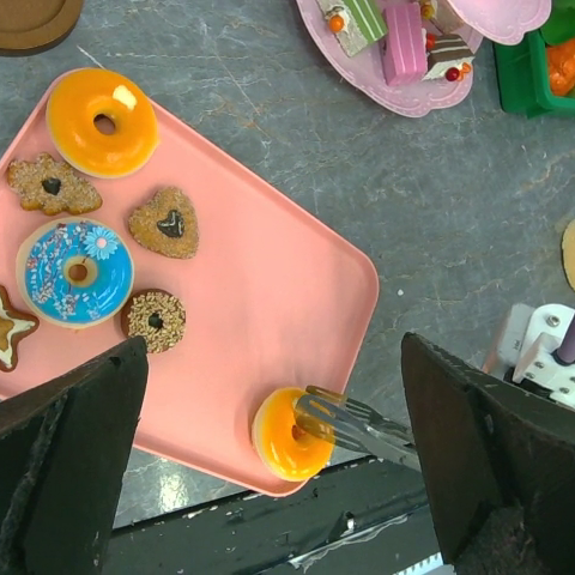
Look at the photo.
1. Camera view: the orange donut near (100, 114) left or right of the gripper?
Left.
2. Need the left-right offset of the sesame donut near (153, 314) wrt the fingertips.
Left by 8.3 centimetres.
3. How far ahead of the fingertips, along the gripper's axis, is the sesame donut near (153, 314)?
About 11.4 centimetres.
4. how far ahead of the gripper tips is the orange donut near (100, 114) along its axis
About 20.6 centimetres.
5. distance camera the brown cookie near (47, 185)
About 29.6 centimetres.
6. With respect to the gripper, is the brown cookie near (47, 185) located on the left or on the right?
Left.
